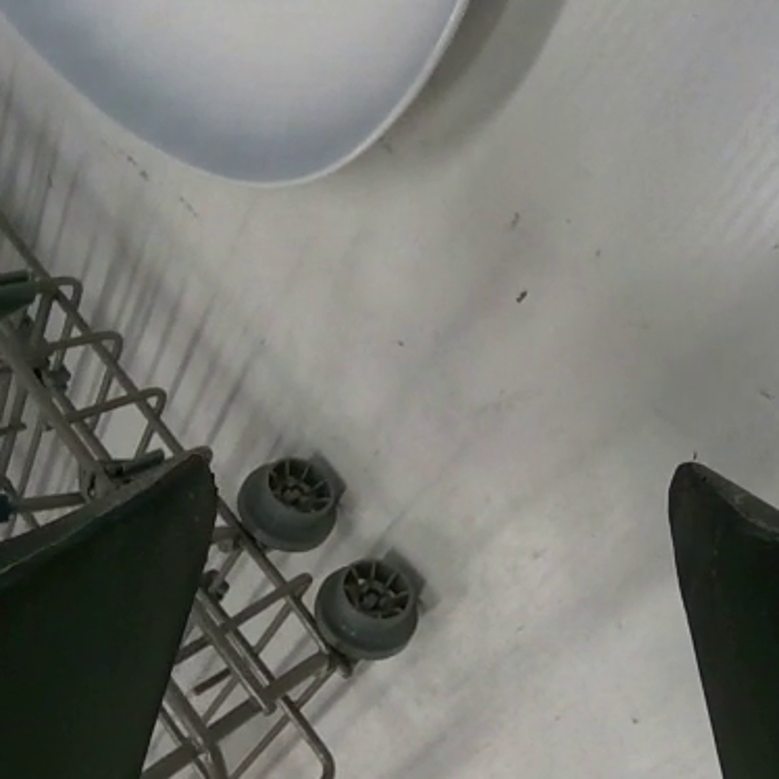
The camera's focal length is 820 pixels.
Operator: Measure the sideways offset of the white plate at (255, 23) from the jaws. Give it in centimetres.
Robot: left: 6.7 centimeters
Operator: For this image, determine the depth of the white plate at (255, 23). Give it in centimetres.
Robot: about 26.7 centimeters
